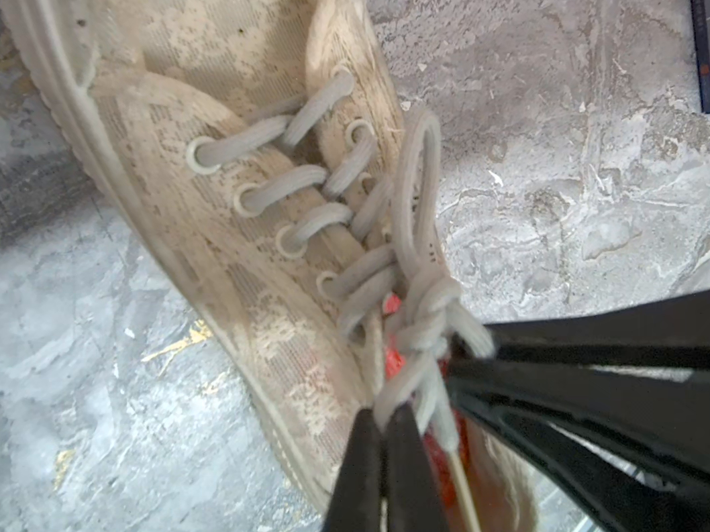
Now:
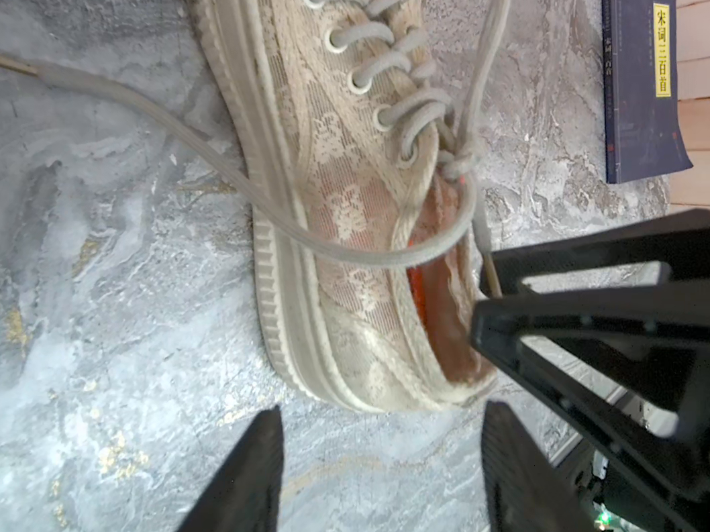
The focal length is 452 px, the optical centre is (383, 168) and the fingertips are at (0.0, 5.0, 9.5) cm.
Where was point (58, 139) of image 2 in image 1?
out of view
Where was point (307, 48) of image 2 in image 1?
[213, 228]
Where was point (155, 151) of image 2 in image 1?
[105, 334]
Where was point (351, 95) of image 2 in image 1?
[287, 262]
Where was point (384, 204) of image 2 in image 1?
[353, 385]
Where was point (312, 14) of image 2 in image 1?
[209, 182]
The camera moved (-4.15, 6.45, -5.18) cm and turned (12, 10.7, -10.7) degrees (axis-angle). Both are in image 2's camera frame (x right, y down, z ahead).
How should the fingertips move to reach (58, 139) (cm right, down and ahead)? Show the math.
In image 1: out of view, so can't triangulate
Depth ≈ 14.8 cm
Right of the camera = (x - centre x) · depth / focal length = (58 - 383) · 14.8 / 452 = -10.6 cm
Down from the camera = (y - centre y) · depth / focal length = (139 - 168) · 14.8 / 452 = -0.9 cm
From the fingertips = (right, down, depth) - fingertips = (-10.6, -0.9, 14.8) - (0.0, 5.0, 9.5) = (-10.6, -5.9, 5.3) cm
Would the fingertips close on that exact spot? no
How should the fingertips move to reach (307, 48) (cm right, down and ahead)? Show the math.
In image 1: (213, 228)
Lens distortion: small
Corrected for the turn = (213, 228) rotated by (-12, -10.7, 10.7) degrees = (78, 293)
Disparity in y = 293 - 48 = 245 px
Pixels from centre = 293 - 168 = 125 px
Depth = (focal length · move down - pixels from centre · move ahead) / disparity = (452 · 6.45 - 125 · (-5.18)) / 245 = (2915.4 - (-647.5)) / 245 = 3562.9 / 245 = 14.5 cm
Right of the camera ≈ -2.4 cm
Down from the camera ≈ -3.6 cm
From the fingertips = (right, down, depth) - fingertips = (-2.4, -3.6, 14.5) - (0.0, 5.0, 9.5) = (-2.4, -8.6, 5.0) cm
Would the fingertips close on that exact spot? no
